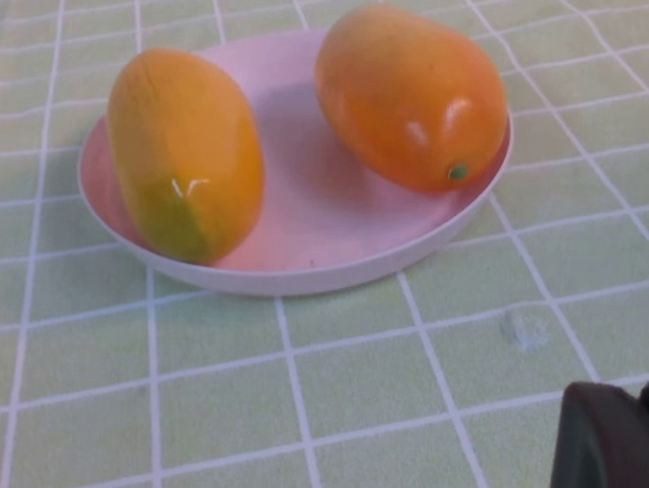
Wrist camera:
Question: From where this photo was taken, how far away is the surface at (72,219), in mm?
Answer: about 379mm

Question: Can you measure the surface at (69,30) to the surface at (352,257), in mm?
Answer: about 299mm

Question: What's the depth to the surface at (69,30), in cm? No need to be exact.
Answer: about 53cm

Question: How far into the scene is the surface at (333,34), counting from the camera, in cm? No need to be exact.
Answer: about 38cm

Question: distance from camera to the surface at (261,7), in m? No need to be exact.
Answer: about 0.53m

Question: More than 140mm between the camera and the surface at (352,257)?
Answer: yes

